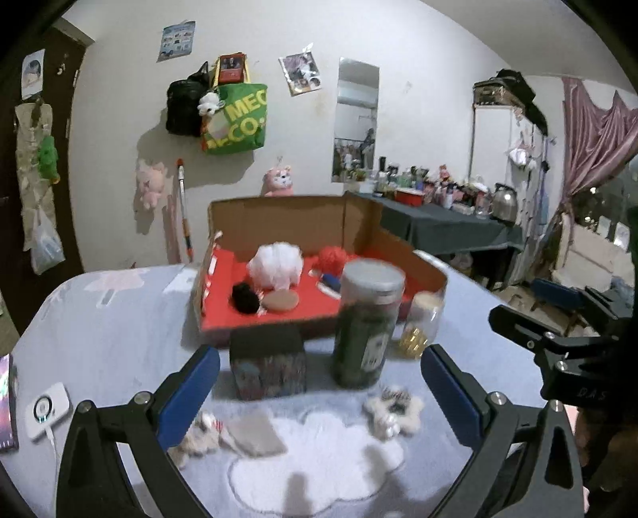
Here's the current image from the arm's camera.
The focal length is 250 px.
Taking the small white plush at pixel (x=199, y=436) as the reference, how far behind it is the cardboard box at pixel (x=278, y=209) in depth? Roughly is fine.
About 318 mm
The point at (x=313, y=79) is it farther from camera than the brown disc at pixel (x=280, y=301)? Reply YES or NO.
YES
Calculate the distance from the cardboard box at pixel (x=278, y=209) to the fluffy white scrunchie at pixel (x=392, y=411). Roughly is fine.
About 415 mm
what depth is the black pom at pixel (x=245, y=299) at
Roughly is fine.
About 336 mm
